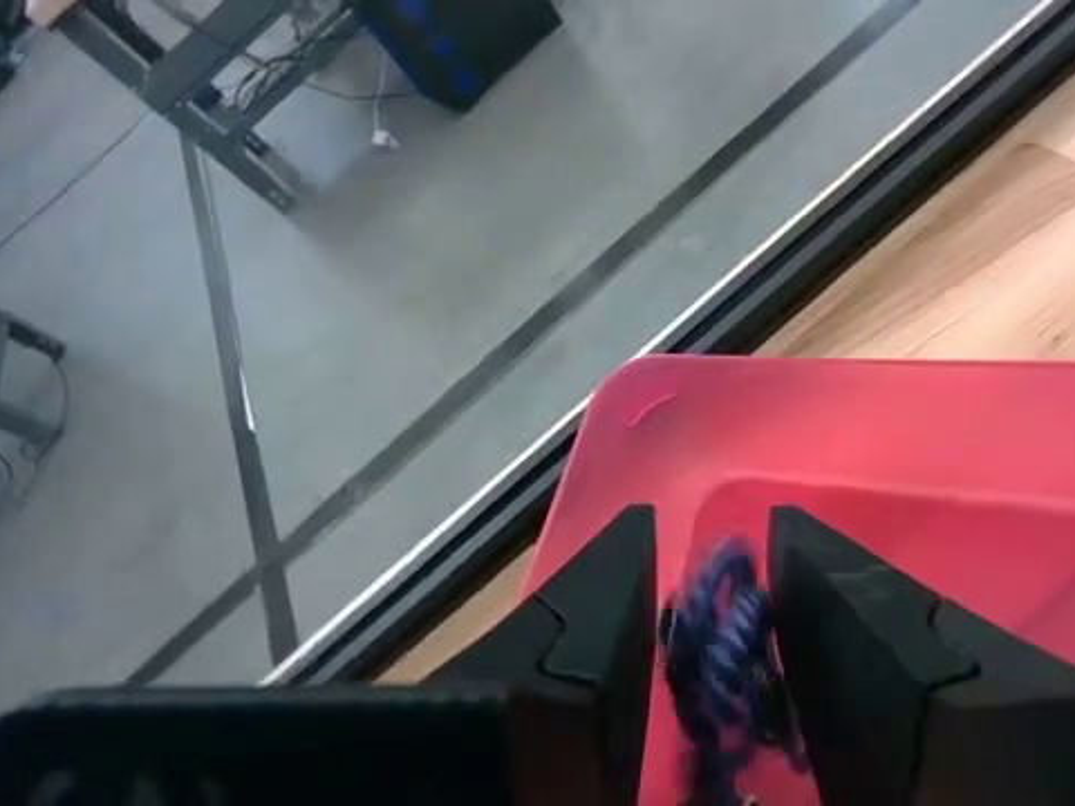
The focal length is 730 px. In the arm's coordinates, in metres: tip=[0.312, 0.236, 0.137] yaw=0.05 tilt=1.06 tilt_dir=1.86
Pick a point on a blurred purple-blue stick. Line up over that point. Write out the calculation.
Blurred purple-blue stick: at (713, 652)
Spot straight below the gripper: (861, 736)
Error right in the image ≈ -0.001 m
Error up in the image ≈ -0.017 m, ignoring height (the point only appears above the landing spot because of the viewpoint)
Image right, in the arm's axes = (cos(yaw), sin(yaw)) = (cos(0.05), sin(0.05)) = (0.999, 0.050)
Image up, in the arm's axes = (-sin(yaw), cos(yaw)) = (-0.050, 0.999)
Move = error right * image right + error up * image up = -0.001 * (0.999, 0.050) + (-0.017) * (-0.050, 0.999) = (0.000, -0.017) m
Goal = tip + move = (0.312, 0.236) + (0.000, -0.017) = (0.312, 0.219) m
Length of the move = sqrt(0.000^2 + (-0.017)^2) = 0.017 m
Lined up to begin with (within 0.02 m)? 0.017 < 0.02, so yes
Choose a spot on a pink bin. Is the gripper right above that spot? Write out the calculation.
Pink bin: at (977, 480)
Spot straight below the gripper: (861, 736)
Error right in the image ≈ 0.048 m
Error up in the image ≈ 0.065 m
Image right, in the arm's axes = (cos(yaw), sin(yaw)) = (cos(0.05), sin(0.05)) = (0.999, 0.050)
Image up, in the arm's axes = (-sin(yaw), cos(yaw)) = (-0.050, 0.999)
Move = error right * image right + error up * image up = 0.048 * (0.999, 0.050) + 0.065 * (-0.050, 0.999) = (0.045, 0.067) m
Goal = tip + move = (0.312, 0.236) + (0.045, 0.067) = (0.357, 0.303) m
Length of the move = sqrt(0.045^2 + 0.067^2) = 0.081 m
Lined up (within 0.02 m)? 0.081 >= 0.02, so no
